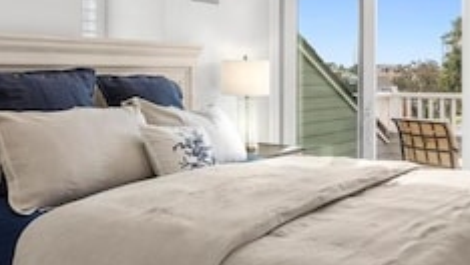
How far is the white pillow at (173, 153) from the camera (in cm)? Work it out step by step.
Endpoints: (145, 149), (212, 149)
Physical span ≈ 31.5 cm
Apparent span = 212 - 145 = 67 px
Focal length ≈ 610 px
Depth = focal length * physical span / apparent span = 610 * 31.5 / 67 = 286.8 cm
